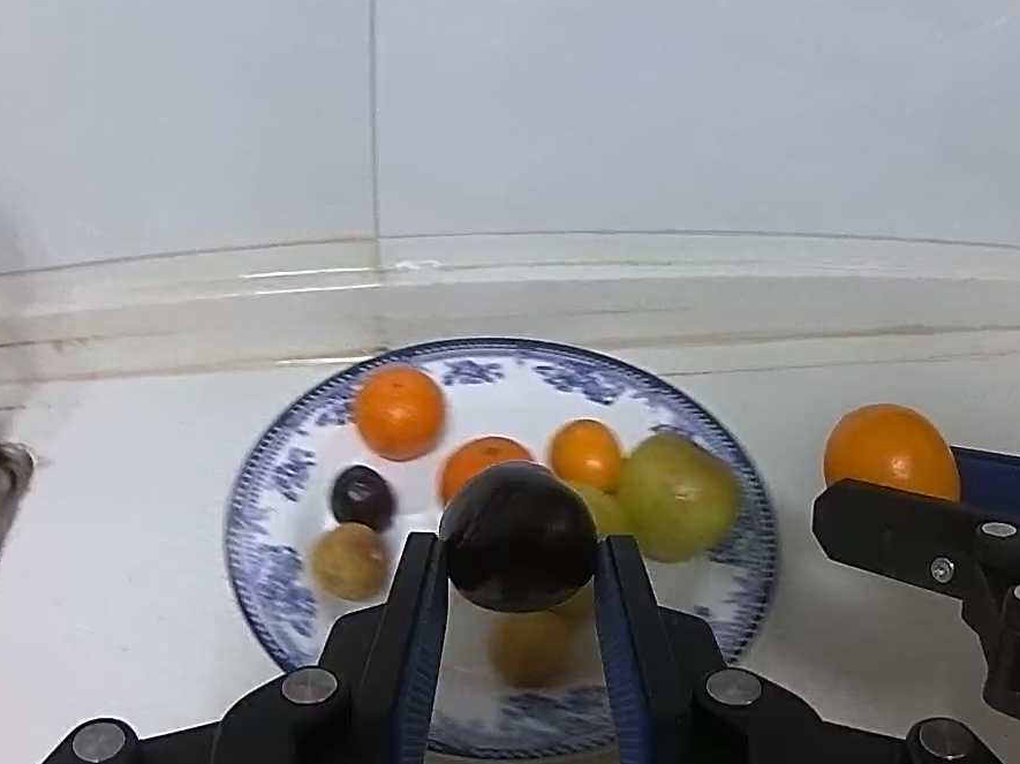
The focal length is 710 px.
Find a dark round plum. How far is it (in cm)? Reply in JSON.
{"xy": [522, 536], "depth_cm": 11.9}
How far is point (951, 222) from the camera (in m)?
0.407
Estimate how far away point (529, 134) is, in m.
0.332
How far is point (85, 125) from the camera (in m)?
0.282
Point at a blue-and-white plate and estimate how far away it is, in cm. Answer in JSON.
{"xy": [278, 468], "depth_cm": 28.7}
